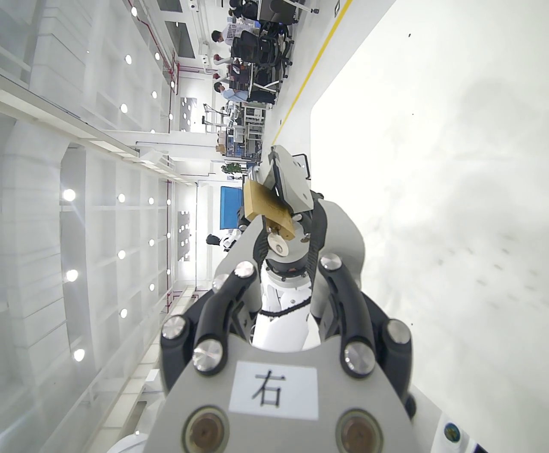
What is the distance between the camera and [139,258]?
4977 millimetres

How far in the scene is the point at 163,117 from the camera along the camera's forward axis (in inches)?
232.42

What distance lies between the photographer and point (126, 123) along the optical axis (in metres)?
4.372

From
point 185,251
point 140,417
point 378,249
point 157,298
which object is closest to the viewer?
point 378,249

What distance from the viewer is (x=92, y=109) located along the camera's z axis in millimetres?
3317

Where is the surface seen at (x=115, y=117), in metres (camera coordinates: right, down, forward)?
(-3.352, -2.032, 3.975)

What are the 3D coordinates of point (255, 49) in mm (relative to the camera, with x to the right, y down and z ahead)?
(-409, -2893, 3445)

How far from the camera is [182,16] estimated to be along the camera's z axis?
4791 mm

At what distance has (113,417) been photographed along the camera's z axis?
10.392 feet

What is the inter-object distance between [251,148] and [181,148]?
1.832m

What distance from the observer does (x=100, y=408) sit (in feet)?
10.452

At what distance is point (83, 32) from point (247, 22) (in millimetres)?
2728

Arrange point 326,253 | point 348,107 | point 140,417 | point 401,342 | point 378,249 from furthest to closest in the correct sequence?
point 140,417
point 348,107
point 378,249
point 326,253
point 401,342

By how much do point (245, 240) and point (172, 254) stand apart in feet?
22.744

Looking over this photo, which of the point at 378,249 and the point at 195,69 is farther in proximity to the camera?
the point at 195,69

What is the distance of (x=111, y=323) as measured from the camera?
3843 millimetres

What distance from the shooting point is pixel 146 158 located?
459.5 centimetres

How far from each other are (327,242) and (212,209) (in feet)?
21.757

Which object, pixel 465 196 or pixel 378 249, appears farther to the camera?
pixel 378 249

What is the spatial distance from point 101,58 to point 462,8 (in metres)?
5.428

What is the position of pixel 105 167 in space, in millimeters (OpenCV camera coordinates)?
(-3469, -978, 3917)

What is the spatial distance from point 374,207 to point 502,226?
0.637 ft

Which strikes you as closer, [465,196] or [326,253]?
[326,253]
